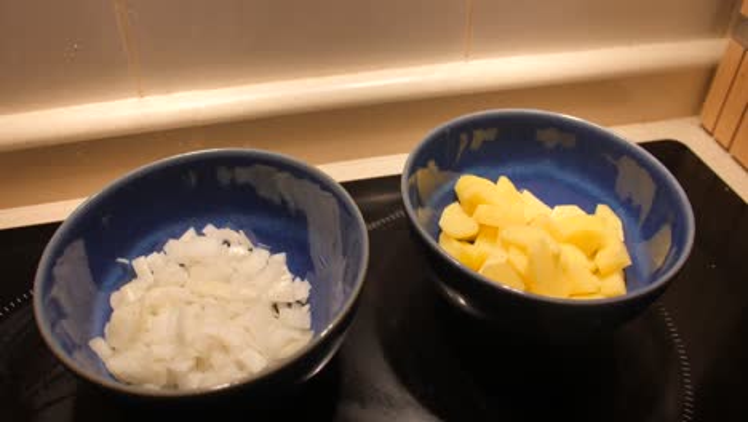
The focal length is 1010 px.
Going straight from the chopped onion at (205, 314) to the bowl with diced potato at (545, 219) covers 0.175 metres.
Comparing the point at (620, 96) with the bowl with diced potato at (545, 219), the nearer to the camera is the bowl with diced potato at (545, 219).
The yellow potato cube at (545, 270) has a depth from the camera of 0.464 metres.
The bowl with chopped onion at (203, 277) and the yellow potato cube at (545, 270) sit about 0.169 metres from each other.
